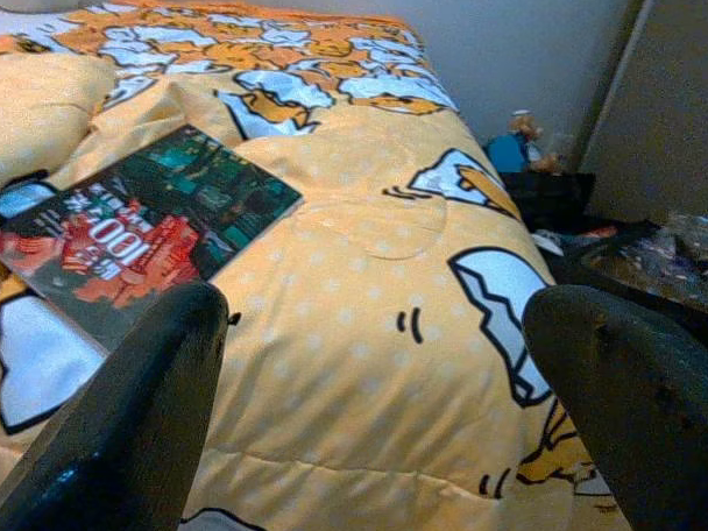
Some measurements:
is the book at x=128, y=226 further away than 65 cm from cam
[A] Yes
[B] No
[B]
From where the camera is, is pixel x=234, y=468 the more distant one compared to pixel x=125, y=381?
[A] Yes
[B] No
[A]
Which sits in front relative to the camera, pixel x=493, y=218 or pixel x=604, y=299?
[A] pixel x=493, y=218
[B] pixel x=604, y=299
[B]
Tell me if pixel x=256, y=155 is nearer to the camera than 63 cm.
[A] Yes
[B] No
[A]
